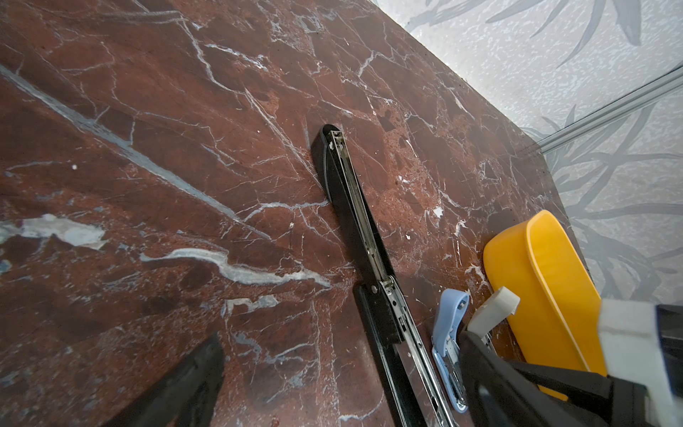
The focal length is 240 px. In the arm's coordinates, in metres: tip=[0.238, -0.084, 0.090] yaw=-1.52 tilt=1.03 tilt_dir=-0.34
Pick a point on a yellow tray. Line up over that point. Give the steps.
Yellow tray: pixel (532, 263)
Going straight down, the gripper lands at: (269, 345)
Gap right in the picture ≈ 0.270 m
Gap up in the picture ≈ 0.071 m
Picture right, in the arm's axes = (cos(yaw), sin(yaw)) = (cos(-1.52), sin(-1.52)) = (0.051, -0.999)
Picture up, in the arm's axes = (-sin(yaw), cos(yaw)) = (0.999, 0.051)
Move = gap right × picture right + gap up × picture up = 0.270 × (0.051, -0.999) + 0.071 × (0.999, 0.051) = (0.085, -0.266) m
Goal = tip + move = (0.238, -0.084) + (0.085, -0.266) = (0.323, -0.350) m
Length of the move = √(0.085² + (-0.266)²) = 0.279 m
Lined up to begin with (within 0.02 m)? 0.279 ≥ 0.02, so no
